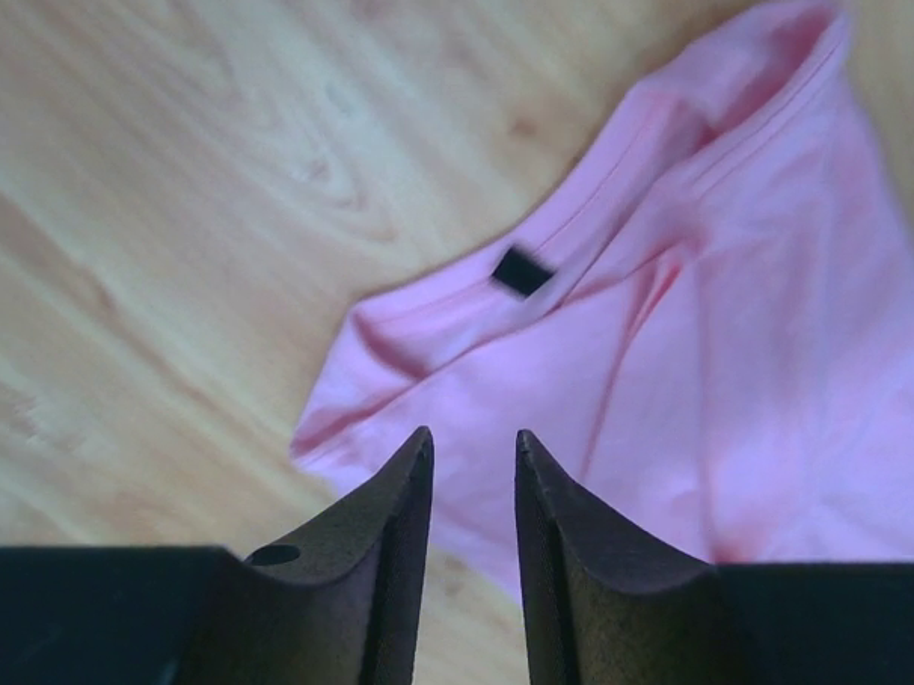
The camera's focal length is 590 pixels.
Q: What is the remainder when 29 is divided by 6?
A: Five
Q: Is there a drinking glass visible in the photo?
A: No, there is not.
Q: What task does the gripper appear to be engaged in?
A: It appears to be positioned to grasp or handle a piece of pink fabric.
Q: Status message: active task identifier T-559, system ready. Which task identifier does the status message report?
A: The status message reports the task identifier T-559.
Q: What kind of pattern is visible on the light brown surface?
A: A wood grain pattern
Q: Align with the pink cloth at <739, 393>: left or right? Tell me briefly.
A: Right.
